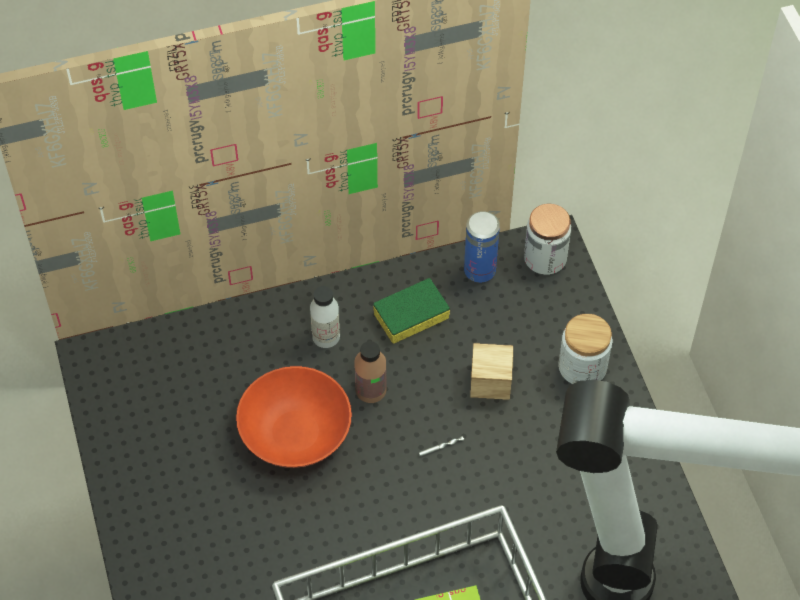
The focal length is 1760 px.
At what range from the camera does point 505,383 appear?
2.741 m

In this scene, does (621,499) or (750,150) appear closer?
(621,499)

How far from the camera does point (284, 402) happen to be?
276.9 cm

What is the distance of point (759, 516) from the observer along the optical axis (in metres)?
3.352

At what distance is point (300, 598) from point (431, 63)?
3.162ft

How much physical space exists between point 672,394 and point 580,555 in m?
0.926

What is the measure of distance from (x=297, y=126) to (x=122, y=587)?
34.57 inches

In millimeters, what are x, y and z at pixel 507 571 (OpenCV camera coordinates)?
(160, 404, 2621)

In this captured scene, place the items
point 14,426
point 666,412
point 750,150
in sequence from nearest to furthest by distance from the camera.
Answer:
point 666,412 < point 750,150 < point 14,426

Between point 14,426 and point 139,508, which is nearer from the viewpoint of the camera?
point 139,508

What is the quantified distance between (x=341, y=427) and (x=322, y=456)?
0.190ft

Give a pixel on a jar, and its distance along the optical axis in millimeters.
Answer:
(547, 239), 2828 millimeters

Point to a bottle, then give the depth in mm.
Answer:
(324,318), 2762 mm

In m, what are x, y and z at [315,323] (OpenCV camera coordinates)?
(-0.133, 0.037, 2.782)

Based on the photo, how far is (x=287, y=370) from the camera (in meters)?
2.754

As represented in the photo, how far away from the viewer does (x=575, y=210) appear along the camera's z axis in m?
3.746

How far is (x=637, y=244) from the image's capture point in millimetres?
3698

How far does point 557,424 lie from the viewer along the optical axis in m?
2.758

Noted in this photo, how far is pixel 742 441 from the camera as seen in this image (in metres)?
2.281
